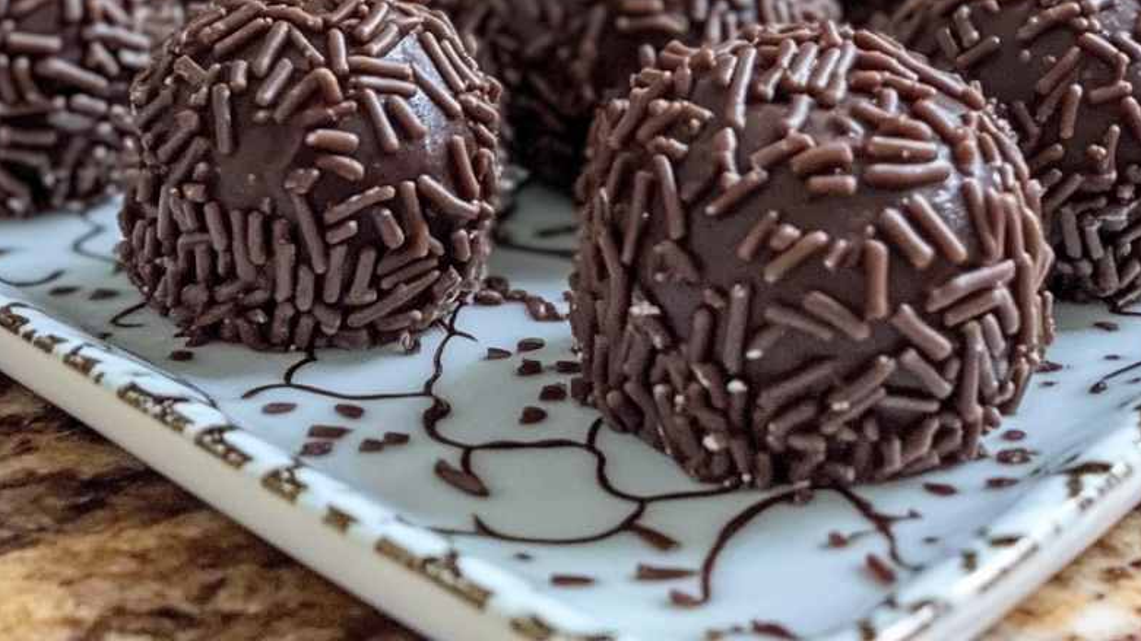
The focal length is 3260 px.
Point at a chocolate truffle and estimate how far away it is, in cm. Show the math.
Pixel: (807, 262)
Endpoints: (582, 194), (1052, 335)
Size in the image = √((1052 - 582)² + (335 - 194)²) = 491 px
Physical size ≈ 3.2 cm
Depth = focal length · physical size / size in the image = 3260 · 3.2 / 491 = 21.2 cm
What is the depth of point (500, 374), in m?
0.232
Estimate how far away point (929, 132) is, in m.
0.216
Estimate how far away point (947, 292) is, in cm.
21.0
